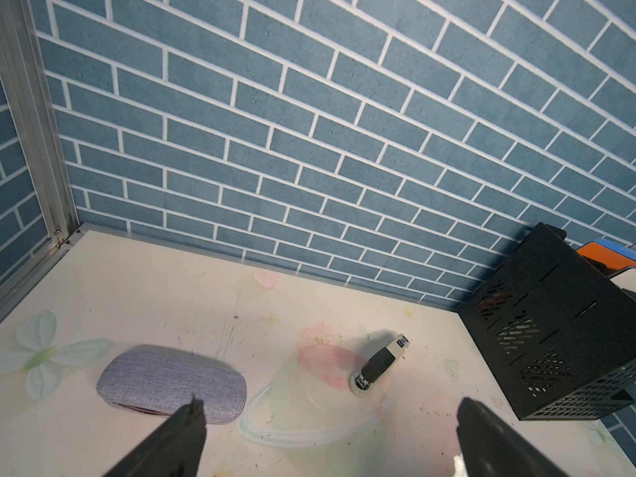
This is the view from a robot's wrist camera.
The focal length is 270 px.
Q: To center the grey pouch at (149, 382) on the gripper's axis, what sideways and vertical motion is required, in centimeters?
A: Left 20.9 cm, then down 17.8 cm.
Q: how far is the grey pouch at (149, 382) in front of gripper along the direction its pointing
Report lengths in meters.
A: 0.154 m.
